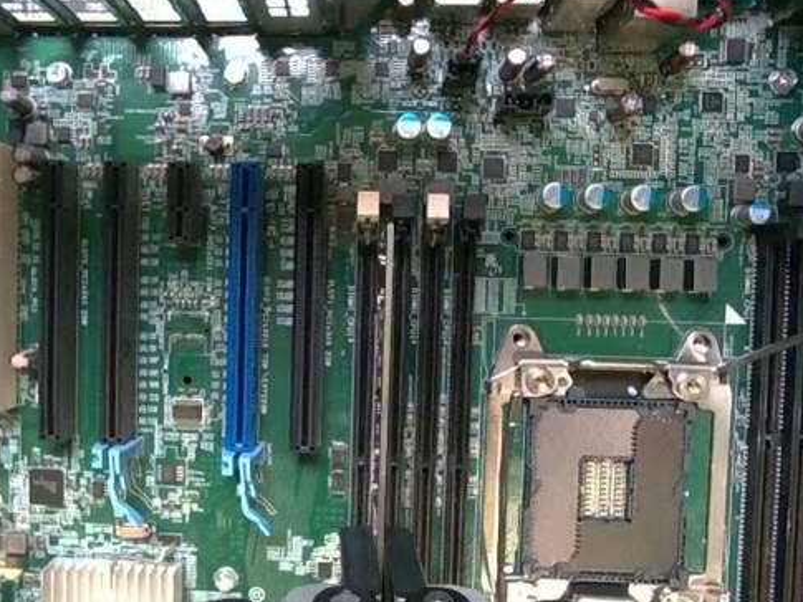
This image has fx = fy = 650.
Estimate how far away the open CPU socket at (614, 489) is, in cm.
20.4
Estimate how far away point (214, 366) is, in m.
0.213
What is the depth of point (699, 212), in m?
0.203
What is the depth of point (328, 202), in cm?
20.9
